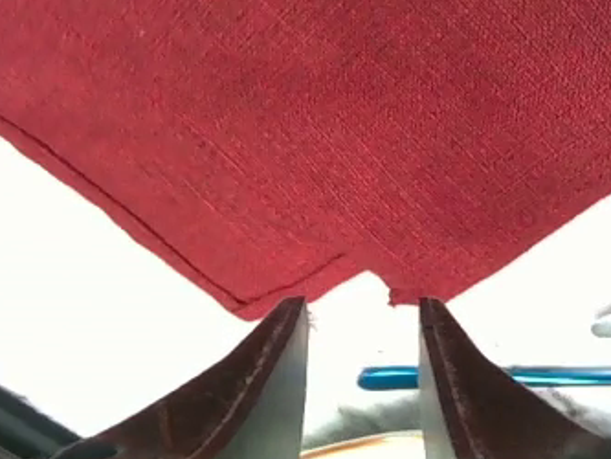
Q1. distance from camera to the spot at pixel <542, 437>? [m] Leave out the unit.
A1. 0.076

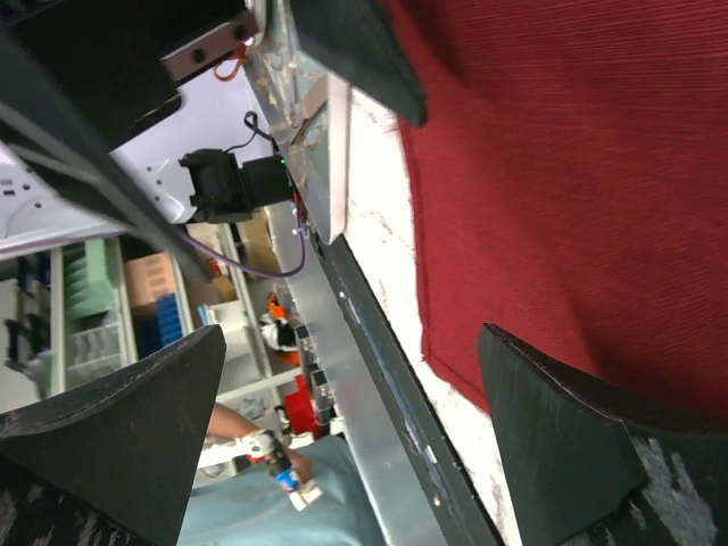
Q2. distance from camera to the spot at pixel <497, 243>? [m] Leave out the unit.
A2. 0.196

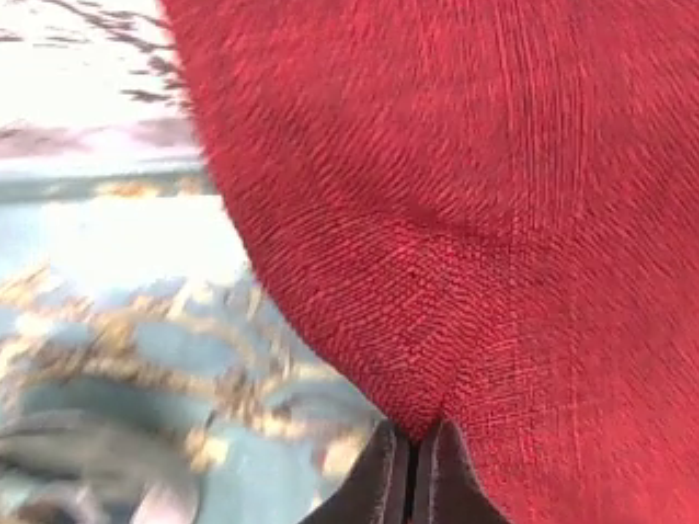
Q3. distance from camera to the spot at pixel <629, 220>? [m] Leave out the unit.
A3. 0.145

